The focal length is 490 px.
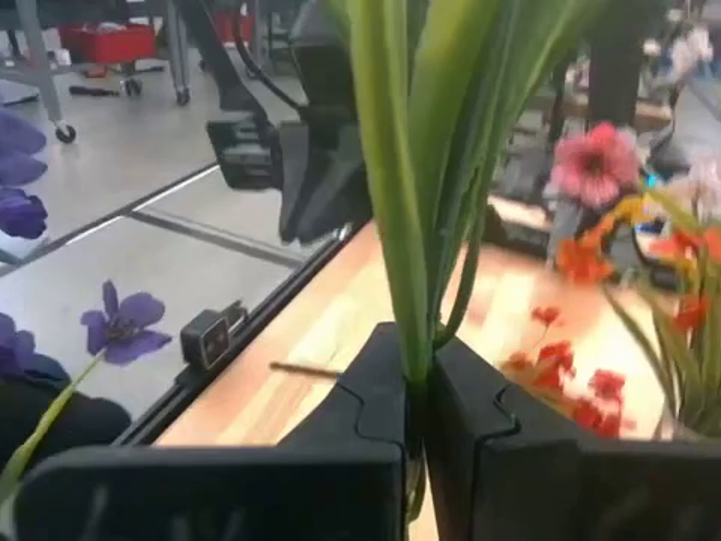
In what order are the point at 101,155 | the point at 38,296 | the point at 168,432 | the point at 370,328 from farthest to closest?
the point at 101,155 > the point at 38,296 > the point at 370,328 > the point at 168,432

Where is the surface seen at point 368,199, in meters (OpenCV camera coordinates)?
(0.005, -0.042, 0.285)

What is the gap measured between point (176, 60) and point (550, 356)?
3.956m

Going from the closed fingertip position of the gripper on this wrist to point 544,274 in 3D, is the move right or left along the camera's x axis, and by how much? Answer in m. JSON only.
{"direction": "right", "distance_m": 0.261}

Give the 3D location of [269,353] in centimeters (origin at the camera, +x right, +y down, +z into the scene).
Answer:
(-10.1, 9.2, 54.1)

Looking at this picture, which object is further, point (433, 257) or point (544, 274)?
point (544, 274)

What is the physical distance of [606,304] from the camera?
66.6 cm

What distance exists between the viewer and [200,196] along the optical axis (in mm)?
2662

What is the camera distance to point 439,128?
8.2 cm

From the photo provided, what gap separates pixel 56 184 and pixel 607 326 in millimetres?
2889

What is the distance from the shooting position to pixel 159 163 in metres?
2.980

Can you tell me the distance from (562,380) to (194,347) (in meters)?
0.380

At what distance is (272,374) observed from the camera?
1.688ft

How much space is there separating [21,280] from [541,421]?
232.4cm

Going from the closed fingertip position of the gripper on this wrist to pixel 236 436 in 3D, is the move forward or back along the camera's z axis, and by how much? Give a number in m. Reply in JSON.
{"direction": "forward", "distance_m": 0.337}

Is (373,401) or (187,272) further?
(187,272)

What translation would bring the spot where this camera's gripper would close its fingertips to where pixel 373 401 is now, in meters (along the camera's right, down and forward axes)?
(-0.008, 0.001, -0.040)

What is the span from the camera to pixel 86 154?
9.923ft

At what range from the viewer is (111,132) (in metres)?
3.349

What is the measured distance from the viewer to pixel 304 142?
11.31 inches

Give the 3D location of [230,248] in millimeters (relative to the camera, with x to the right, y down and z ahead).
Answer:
(-595, -101, 2230)

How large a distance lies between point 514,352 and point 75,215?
7.999 ft

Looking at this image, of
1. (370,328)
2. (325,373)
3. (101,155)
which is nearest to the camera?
(325,373)

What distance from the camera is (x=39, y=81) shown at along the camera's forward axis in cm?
299.0

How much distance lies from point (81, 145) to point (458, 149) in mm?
3644

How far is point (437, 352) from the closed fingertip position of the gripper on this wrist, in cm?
2.2

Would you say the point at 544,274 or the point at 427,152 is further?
the point at 544,274
